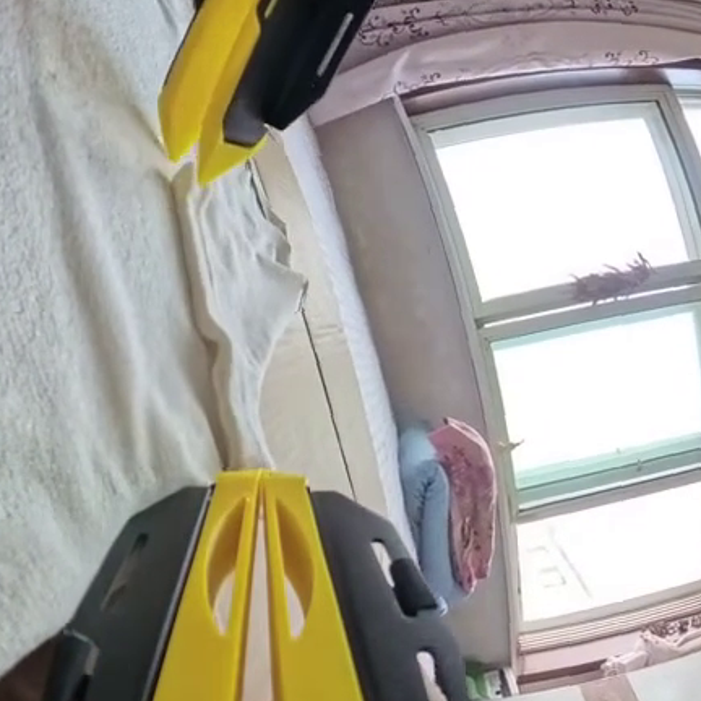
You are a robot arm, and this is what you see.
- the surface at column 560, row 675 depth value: 8 ft
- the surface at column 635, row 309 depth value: 9 ft
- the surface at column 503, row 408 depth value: 9 ft
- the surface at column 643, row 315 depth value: 9 ft
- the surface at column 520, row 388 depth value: 9 ft
